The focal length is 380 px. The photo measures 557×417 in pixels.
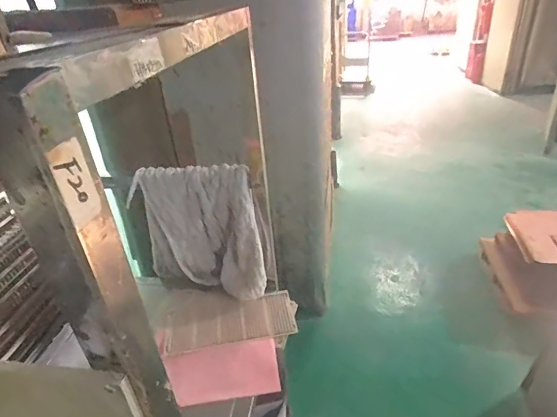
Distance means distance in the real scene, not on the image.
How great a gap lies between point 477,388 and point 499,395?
8.0 cm

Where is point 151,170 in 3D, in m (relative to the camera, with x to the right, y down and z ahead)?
(-0.319, -0.095, 0.965)

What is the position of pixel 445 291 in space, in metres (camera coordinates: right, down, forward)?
(0.854, 0.426, 1.961)

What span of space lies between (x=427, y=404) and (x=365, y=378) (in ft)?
0.854

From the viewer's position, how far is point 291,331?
951 millimetres

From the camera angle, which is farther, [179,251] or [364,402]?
[364,402]

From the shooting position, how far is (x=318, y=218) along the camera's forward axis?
1828mm

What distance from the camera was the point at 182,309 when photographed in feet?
3.519

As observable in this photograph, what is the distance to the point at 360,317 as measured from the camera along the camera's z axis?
6.030 feet

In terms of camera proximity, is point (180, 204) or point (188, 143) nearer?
point (180, 204)

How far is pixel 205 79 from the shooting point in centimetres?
140.1

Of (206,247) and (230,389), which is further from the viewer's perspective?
(206,247)

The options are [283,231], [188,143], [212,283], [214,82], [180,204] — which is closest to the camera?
[180,204]

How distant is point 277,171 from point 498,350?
1.183 meters

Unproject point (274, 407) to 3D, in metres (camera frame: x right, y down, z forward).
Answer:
(-0.013, 0.660, 1.274)

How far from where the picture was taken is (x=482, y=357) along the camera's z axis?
161.1 cm

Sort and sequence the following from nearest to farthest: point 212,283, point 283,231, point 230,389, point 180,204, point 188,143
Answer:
point 230,389, point 180,204, point 212,283, point 188,143, point 283,231

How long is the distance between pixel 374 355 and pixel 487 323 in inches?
19.68

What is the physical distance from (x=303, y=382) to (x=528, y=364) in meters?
0.901

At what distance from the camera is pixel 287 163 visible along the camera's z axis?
1.600 meters

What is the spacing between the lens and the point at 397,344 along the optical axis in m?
1.745

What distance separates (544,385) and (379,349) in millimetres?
620

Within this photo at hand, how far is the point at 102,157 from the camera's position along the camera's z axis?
1.644 meters
